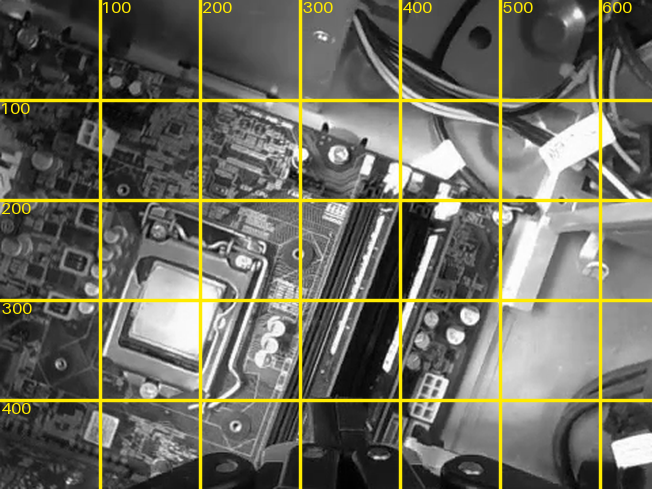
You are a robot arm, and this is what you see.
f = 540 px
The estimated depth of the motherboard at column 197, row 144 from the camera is 21.5 centimetres.
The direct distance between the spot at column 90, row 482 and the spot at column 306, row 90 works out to 16.6 centimetres.
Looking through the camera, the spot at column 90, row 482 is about 18.7 centimetres away.
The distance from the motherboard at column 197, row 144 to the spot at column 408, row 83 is 8.7 centimetres.
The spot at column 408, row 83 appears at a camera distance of 21.8 centimetres.
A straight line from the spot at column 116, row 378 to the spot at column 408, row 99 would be 16.3 centimetres long.
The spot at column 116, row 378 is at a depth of 21.0 centimetres.
